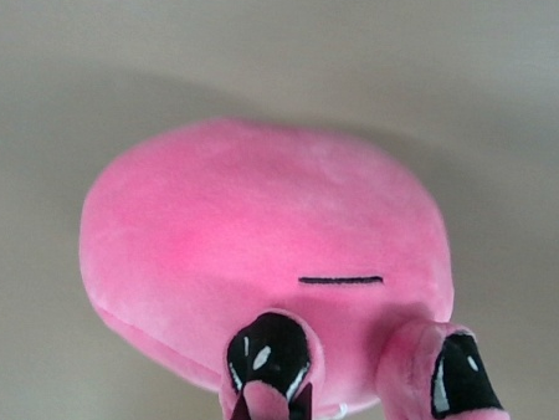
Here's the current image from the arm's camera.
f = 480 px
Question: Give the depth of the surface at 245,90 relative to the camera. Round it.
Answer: roughly 38cm

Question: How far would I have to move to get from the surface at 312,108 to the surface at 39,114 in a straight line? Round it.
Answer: roughly 22cm

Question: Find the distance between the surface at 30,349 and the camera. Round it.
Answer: roughly 49cm

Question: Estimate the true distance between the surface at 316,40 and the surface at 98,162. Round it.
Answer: roughly 20cm

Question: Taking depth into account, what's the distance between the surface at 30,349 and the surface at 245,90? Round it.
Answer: roughly 34cm

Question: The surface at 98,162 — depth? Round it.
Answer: roughly 41cm

